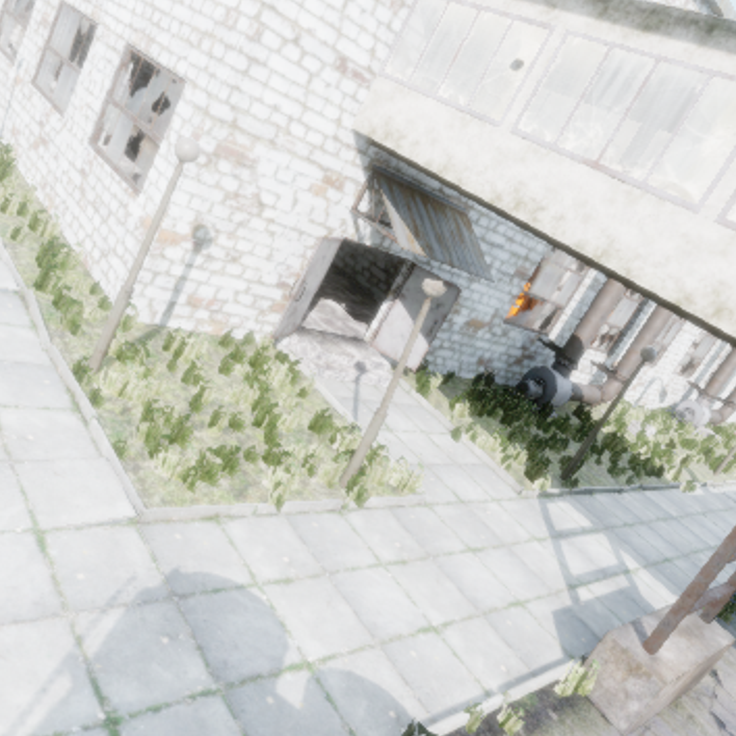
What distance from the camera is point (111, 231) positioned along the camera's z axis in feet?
38.5

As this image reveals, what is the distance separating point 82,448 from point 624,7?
8687 millimetres

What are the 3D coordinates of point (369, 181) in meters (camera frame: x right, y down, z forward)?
(0.02, -3.56, 12.48)

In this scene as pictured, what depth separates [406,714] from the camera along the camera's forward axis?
660cm

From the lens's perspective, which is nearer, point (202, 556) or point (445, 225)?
point (202, 556)

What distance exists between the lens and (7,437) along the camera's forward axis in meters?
7.14

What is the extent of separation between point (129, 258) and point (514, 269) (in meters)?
9.86

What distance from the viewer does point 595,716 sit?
8069mm

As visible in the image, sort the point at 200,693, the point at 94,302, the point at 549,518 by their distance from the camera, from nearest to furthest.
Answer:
the point at 200,693, the point at 94,302, the point at 549,518

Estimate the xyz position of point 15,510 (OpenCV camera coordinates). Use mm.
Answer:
(-3328, 1331, 6323)

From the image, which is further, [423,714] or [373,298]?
[373,298]

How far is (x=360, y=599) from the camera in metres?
7.76

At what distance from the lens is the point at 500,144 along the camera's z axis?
949cm

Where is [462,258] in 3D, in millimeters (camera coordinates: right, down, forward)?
(1906, -2228, 13362)

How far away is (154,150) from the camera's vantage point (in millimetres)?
20891

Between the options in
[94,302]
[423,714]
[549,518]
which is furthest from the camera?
[549,518]

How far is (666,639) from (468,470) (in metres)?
5.04

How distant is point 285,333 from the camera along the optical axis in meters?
13.1

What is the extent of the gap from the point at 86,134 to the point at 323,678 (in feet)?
37.2

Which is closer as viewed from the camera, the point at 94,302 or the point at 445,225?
the point at 94,302

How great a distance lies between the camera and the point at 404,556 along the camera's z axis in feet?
29.6

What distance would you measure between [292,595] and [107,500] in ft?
7.18

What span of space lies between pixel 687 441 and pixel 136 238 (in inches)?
841
